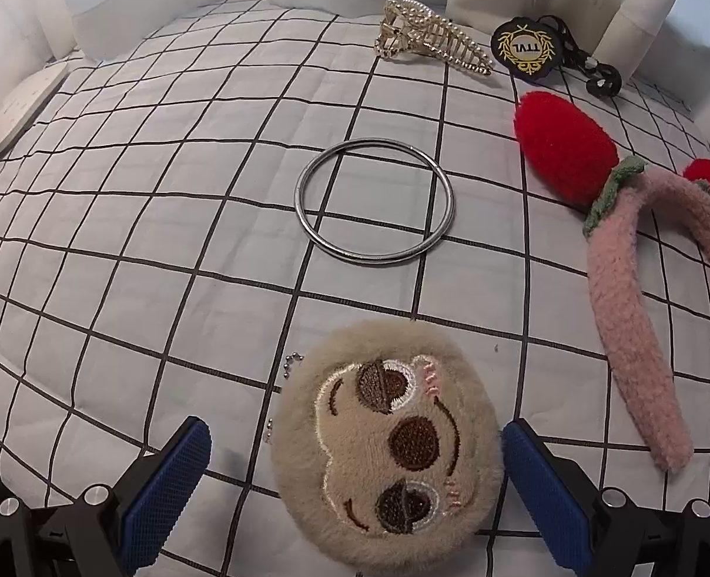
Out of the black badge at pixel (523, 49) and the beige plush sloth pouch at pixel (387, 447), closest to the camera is the beige plush sloth pouch.
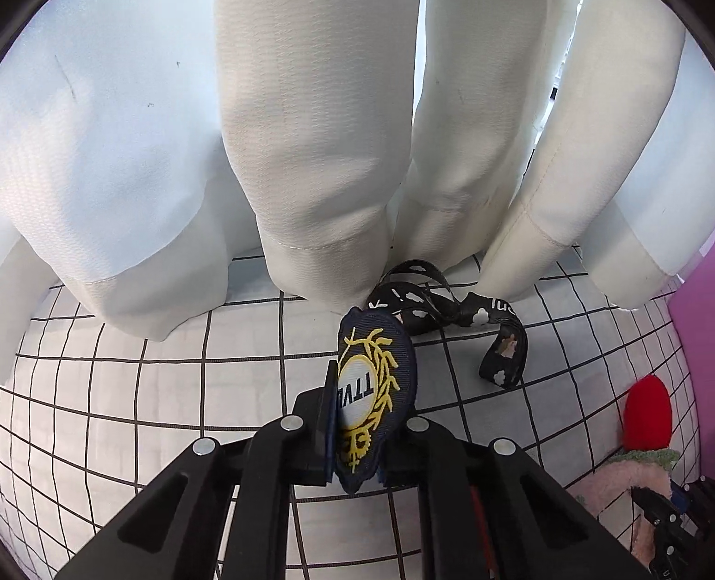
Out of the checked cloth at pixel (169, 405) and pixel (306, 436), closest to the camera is pixel (306, 436).
